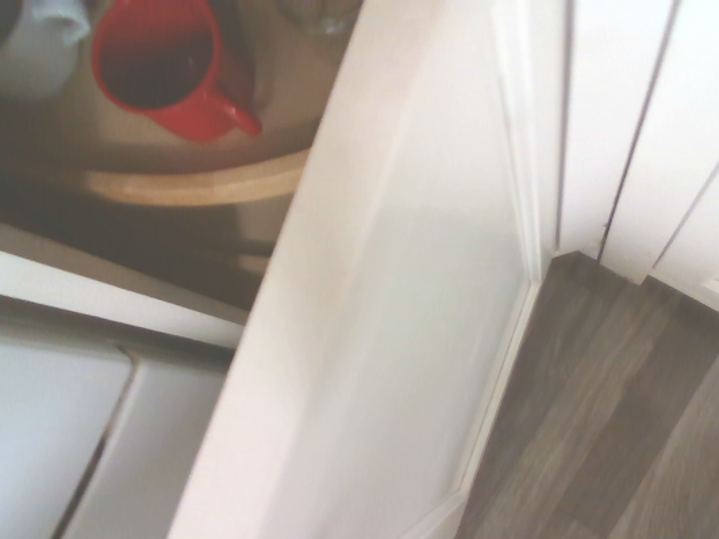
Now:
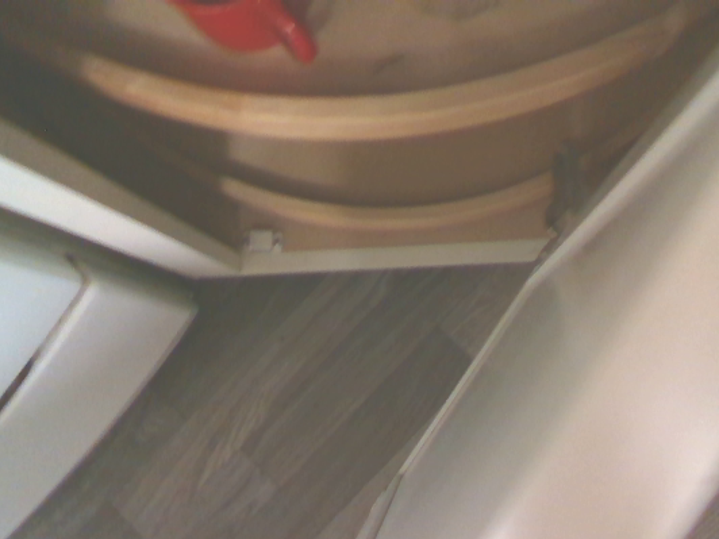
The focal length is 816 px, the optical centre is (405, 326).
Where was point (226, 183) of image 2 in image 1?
[243, 259]
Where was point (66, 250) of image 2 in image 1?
[117, 341]
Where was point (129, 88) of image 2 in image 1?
[126, 190]
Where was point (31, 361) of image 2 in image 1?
[103, 439]
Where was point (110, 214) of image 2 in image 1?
[135, 296]
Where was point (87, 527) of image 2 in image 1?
out of view
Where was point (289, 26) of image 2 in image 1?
[232, 110]
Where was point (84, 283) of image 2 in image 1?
[133, 364]
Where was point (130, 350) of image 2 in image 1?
[189, 420]
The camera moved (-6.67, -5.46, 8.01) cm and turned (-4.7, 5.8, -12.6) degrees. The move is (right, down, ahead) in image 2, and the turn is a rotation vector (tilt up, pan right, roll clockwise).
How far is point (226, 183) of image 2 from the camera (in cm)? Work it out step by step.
In image 1: (243, 259)
Lens distortion: small
With the camera's turn undone = (243, 259) rotated by (4.7, -5.8, 12.6) degrees = (180, 145)
Parallax in x = 180 - 226 = -46 px
Pixels from centre = 180 - 405 = -225 px
Depth = (focal length * move right - pixels from centre * move ahead) / parallax = (816 * (-6.67) - (-225) * 8.01) / (-46) = (-5442.72 - (-1802.25)) / (-46) = -3640.47 / (-46) = 79.1 cm
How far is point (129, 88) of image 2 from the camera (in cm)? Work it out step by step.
In image 1: (126, 190)
Lens distortion: small
With the camera's turn undone = (126, 190) rotated by (4.7, -5.8, 12.6) degrees = (71, 43)
Parallax in x = 71 - 129 = -58 px
Pixels from centre = 71 - 405 = -334 px
Depth = (focal length * move right - pixels from centre * move ahead) / parallax = (816 * (-6.67) - (-334) * 8.01) / (-58) = (-5442.72 - (-2675.34)) / (-58) = -2767.38 / (-58) = 47.7 cm
